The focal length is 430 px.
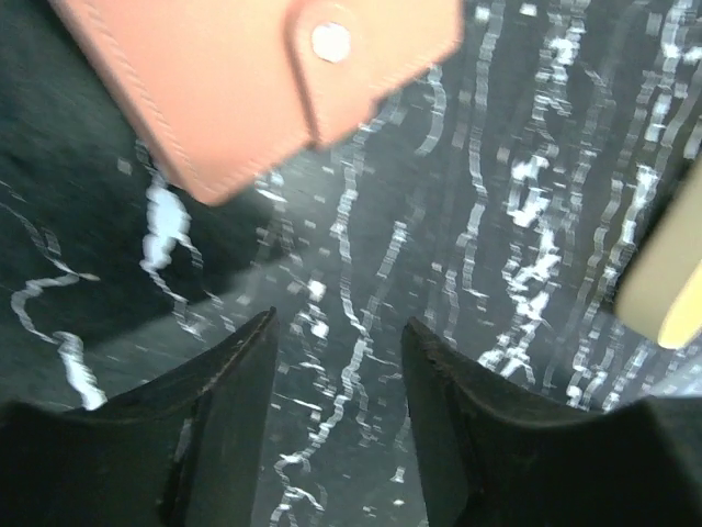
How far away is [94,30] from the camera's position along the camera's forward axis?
3.55 inches

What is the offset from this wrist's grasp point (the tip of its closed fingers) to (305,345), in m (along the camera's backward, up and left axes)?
(-0.046, -0.017, 0.015)

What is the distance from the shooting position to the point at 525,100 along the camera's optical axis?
0.658 ft

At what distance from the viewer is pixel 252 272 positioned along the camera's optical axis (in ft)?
0.536

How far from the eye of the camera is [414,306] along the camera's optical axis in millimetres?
223

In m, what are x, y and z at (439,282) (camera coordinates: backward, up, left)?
(-0.226, -0.008, -0.051)

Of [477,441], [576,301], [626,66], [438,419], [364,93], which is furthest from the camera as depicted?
[576,301]

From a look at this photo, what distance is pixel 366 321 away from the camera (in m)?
0.209

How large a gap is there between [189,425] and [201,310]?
0.097 m

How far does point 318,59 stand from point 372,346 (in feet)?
0.467

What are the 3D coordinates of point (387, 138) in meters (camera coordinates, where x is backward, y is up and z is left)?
(-0.169, 0.050, -0.018)

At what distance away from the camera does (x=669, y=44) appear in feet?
0.793

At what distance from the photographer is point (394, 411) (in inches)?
10.14

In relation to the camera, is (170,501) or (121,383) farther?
(121,383)

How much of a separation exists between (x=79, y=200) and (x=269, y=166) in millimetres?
55

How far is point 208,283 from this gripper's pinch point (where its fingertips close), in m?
0.049

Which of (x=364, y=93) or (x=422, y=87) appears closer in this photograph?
(x=364, y=93)

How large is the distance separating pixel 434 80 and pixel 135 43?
0.371 feet

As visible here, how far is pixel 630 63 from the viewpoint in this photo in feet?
0.755

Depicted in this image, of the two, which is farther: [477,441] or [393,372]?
[393,372]

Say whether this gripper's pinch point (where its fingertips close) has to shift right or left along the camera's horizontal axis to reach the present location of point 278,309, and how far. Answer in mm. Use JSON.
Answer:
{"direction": "left", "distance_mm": 25}

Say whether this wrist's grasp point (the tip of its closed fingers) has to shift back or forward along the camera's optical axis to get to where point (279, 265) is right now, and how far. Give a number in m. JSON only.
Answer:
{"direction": "forward", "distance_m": 0.019}

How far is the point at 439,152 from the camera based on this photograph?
0.610 ft

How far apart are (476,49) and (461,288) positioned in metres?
0.120

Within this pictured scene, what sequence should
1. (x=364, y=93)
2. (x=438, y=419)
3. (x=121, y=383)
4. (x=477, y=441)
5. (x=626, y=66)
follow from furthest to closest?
(x=626, y=66), (x=121, y=383), (x=364, y=93), (x=438, y=419), (x=477, y=441)

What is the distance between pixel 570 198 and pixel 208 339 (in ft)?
0.724

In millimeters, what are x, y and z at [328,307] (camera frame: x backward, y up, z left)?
(-192, -18, 6)
